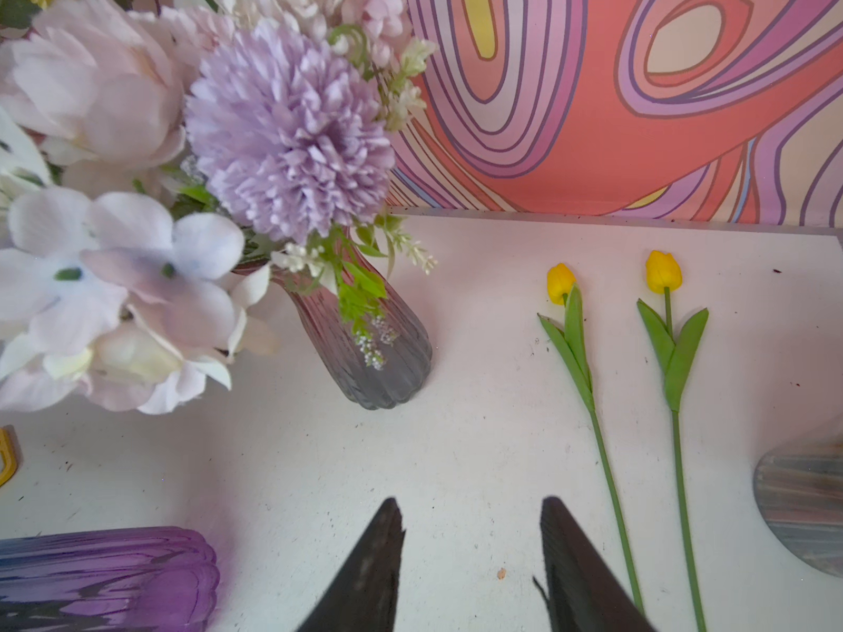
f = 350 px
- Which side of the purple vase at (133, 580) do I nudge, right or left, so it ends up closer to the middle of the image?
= left
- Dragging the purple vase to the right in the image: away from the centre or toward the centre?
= toward the centre
